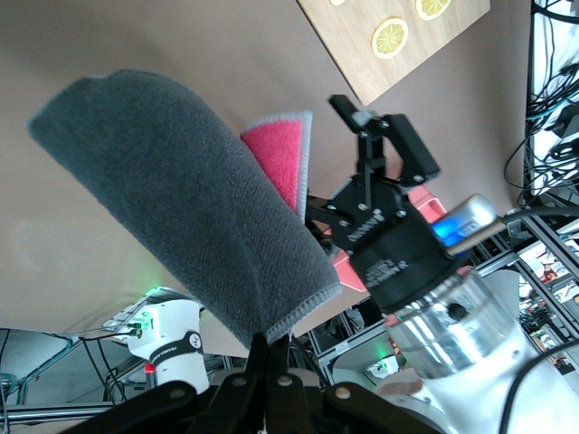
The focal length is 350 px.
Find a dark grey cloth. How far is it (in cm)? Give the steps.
Pixel: (136, 136)
Opposite edges: (145, 246), (244, 145)
Size in the image = sqrt((244 - 145)**2 + (246 - 145)**2) = 141 px
Real size ~ 7.8 cm
Depth = focal length * real size / size in the image = 350 * 7.8 / 141 = 19.4 cm
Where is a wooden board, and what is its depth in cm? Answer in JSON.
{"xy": [345, 27], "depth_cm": 50.8}
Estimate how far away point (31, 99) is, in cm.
43.9
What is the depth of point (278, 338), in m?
0.151
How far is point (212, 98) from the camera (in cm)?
52.4
